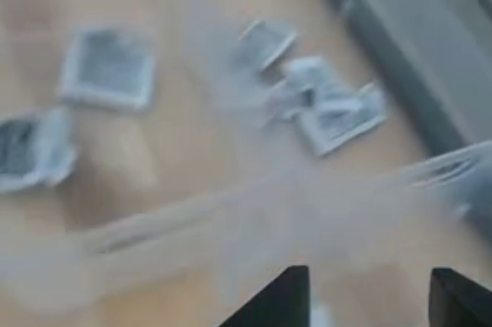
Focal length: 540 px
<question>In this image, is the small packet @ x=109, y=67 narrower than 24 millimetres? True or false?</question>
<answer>False</answer>
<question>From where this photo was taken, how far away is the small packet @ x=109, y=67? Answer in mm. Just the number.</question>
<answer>324</answer>
